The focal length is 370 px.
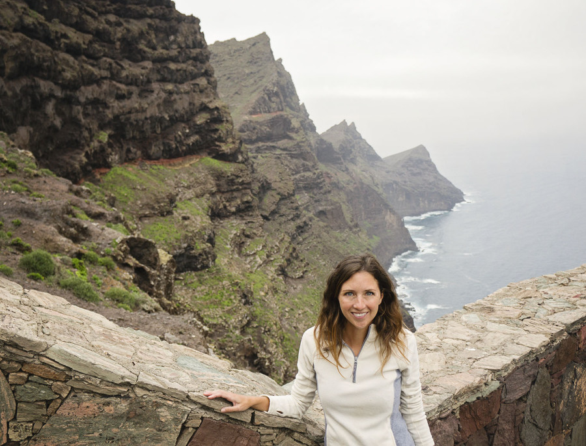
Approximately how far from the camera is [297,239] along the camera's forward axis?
6384cm

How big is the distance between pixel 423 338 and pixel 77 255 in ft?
35.5

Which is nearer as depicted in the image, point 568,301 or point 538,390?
point 538,390

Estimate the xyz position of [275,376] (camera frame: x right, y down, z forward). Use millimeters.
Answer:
(-1250, 10731, 26016)

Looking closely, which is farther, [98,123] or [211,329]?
[98,123]

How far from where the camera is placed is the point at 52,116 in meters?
25.8

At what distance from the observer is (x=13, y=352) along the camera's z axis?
2.54m

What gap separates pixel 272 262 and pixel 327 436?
39.9 metres

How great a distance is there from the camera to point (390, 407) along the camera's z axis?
2.83m

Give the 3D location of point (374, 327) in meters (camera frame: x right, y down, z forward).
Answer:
(0.65, 0.84, 2.99)

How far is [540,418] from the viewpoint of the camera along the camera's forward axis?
5.43 m

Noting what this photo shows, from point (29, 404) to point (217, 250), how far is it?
32957 mm

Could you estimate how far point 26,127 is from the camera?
23953mm

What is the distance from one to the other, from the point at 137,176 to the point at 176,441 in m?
32.3

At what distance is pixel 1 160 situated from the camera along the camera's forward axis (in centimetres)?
1530

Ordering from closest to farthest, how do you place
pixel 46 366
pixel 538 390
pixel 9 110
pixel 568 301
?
1. pixel 46 366
2. pixel 538 390
3. pixel 568 301
4. pixel 9 110

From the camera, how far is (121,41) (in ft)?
109

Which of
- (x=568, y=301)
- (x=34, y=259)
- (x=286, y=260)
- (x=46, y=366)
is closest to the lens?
(x=46, y=366)

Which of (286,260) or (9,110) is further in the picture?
(286,260)

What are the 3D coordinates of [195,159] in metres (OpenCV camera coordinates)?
(-10.42, -6.76, 39.88)

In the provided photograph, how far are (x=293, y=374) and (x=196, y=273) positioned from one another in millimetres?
10684

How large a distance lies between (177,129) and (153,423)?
38.0m

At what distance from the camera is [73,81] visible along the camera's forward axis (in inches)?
1072
